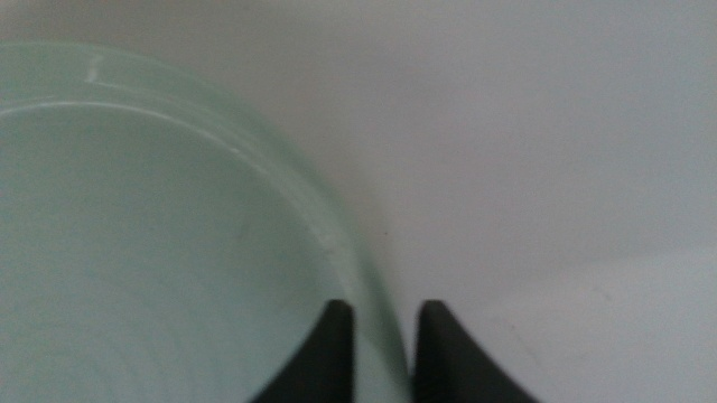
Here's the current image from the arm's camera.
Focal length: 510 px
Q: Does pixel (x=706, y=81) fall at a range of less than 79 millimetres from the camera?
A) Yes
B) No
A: B
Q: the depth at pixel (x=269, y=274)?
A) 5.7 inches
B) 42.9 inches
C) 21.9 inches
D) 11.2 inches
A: A
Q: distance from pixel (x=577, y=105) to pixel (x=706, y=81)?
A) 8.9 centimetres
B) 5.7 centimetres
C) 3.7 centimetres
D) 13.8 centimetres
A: C
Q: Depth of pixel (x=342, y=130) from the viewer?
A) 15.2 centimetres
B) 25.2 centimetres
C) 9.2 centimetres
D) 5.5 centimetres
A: A
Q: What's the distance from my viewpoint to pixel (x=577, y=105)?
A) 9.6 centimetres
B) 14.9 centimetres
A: B
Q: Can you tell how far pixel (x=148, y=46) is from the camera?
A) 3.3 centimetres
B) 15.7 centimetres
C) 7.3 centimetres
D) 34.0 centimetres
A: B
